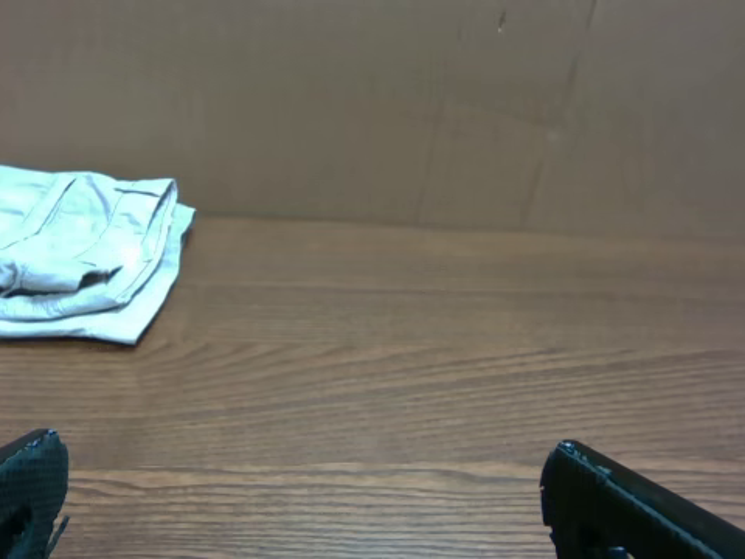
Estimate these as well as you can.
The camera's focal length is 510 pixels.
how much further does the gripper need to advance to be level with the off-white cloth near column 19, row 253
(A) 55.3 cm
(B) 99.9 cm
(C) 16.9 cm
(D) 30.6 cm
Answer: D
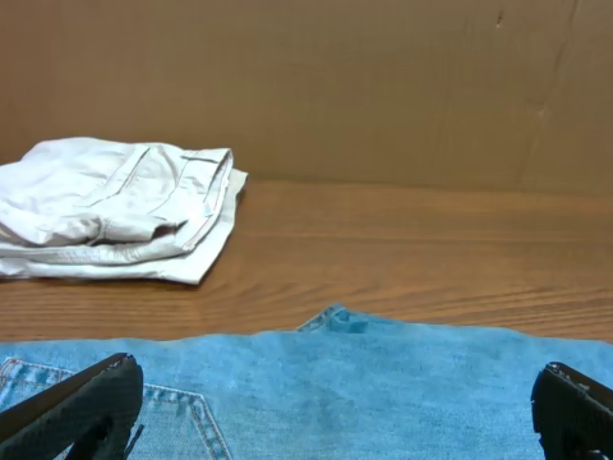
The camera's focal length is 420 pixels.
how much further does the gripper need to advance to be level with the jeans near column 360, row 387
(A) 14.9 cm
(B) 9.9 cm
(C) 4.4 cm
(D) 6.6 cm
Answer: A
